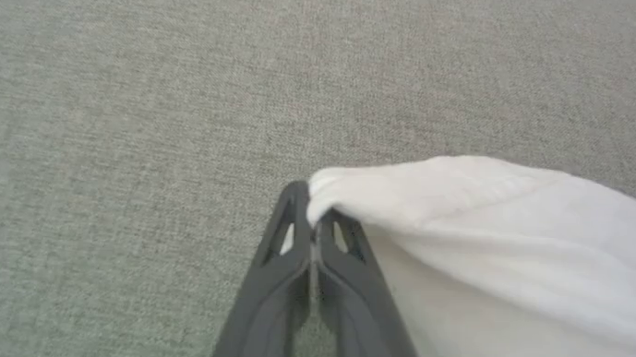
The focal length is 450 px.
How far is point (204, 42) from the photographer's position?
17.3cm

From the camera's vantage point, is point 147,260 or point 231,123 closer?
point 147,260

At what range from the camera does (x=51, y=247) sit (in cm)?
12.3

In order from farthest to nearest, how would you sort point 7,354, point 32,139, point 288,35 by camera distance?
point 288,35 > point 32,139 > point 7,354

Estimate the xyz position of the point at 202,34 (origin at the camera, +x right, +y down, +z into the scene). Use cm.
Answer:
(-4.6, -5.7, 17.6)

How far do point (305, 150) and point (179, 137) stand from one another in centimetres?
4.1

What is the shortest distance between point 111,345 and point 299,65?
111mm

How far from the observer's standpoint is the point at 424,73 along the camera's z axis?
0.595 feet

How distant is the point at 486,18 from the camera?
0.209 metres

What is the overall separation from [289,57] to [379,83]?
0.037 metres

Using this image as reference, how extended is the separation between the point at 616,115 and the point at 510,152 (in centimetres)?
5.9

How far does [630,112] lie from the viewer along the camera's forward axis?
0.603ft

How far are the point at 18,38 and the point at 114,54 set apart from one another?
37 mm

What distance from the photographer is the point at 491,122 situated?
170 millimetres

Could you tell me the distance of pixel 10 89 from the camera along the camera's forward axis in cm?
14.9

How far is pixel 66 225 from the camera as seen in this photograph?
126 millimetres

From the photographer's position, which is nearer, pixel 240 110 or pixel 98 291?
pixel 98 291

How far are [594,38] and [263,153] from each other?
17.6cm

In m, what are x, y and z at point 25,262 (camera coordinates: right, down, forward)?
(-0.075, 0.021, 0.120)

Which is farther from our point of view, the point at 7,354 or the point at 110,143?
the point at 110,143

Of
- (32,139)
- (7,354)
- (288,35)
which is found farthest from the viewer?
(288,35)

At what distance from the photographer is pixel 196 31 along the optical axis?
6.94 inches

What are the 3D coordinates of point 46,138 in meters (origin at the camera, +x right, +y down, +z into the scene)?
(-0.083, -0.012, 0.140)
